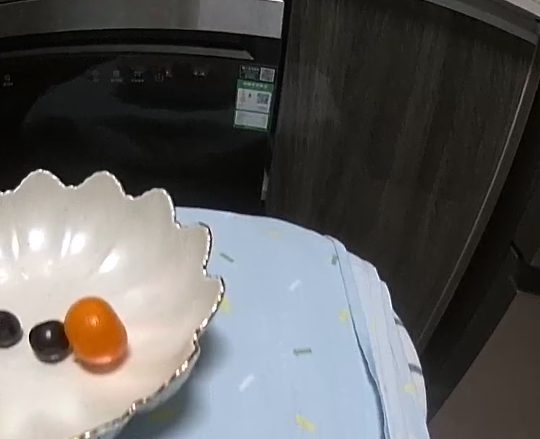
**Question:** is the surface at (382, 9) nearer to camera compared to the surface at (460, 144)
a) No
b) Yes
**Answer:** b

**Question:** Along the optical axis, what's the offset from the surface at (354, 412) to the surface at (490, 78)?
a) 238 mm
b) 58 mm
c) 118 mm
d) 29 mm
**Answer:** a

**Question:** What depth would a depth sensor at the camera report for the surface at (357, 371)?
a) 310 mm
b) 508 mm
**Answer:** a

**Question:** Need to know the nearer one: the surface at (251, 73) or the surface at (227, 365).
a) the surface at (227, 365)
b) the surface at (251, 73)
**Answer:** a

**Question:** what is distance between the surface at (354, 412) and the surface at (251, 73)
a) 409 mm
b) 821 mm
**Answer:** a

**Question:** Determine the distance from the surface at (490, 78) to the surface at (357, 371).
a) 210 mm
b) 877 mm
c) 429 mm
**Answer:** c

